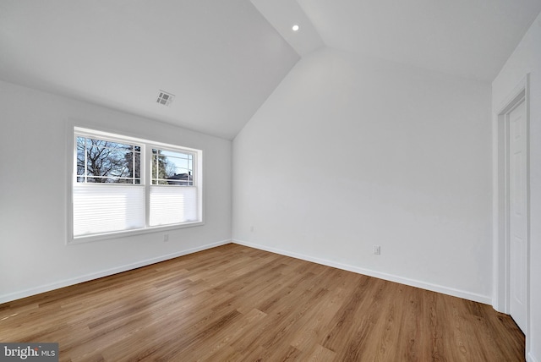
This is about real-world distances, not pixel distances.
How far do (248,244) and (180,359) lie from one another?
10.0 feet

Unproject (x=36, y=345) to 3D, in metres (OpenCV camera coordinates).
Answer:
(-1.90, 1.33, 1.69)

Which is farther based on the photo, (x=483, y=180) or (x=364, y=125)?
(x=364, y=125)

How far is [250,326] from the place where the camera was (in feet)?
6.35

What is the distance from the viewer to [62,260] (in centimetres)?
267

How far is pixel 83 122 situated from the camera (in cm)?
284

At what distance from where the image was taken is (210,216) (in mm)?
4527

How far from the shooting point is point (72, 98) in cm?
276

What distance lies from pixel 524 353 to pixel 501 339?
0.16 metres

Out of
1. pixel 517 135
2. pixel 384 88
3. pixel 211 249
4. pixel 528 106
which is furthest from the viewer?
pixel 211 249

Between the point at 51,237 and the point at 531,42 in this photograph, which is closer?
the point at 531,42

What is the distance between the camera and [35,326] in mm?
1920

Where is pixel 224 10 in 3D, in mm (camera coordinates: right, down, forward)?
(-565, -2090, 2562)

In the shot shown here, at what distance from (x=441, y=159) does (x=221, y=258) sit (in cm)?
368

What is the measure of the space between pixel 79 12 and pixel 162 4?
773 mm

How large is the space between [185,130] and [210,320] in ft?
10.7

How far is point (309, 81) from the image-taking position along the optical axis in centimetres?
370

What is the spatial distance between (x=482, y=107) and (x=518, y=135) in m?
0.63

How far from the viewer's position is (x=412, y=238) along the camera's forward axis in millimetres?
2805

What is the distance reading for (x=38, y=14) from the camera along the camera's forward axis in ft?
6.34

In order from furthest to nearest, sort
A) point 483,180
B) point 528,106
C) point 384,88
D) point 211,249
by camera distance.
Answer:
point 211,249 → point 384,88 → point 483,180 → point 528,106

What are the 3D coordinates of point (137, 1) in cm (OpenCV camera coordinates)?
(-135, -183, 212)

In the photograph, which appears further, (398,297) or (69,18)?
(398,297)
